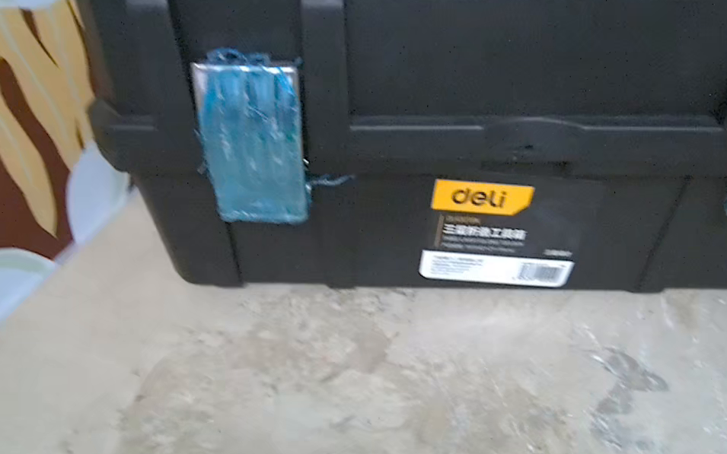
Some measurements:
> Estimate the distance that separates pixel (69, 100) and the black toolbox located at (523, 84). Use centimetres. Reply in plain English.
Estimated: 33.7 centimetres.
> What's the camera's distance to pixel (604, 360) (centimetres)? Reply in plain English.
About 27.3 centimetres.
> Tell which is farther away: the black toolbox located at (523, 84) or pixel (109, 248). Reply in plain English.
I think pixel (109, 248).
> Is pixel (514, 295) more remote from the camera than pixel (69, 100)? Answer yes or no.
no
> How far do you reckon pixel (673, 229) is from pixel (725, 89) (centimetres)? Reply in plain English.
It comes to 7.5 centimetres.
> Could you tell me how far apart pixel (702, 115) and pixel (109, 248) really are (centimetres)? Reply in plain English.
About 35.2 centimetres, straight-line.
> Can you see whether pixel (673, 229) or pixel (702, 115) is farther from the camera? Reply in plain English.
Pixel (673, 229) is the farther one.
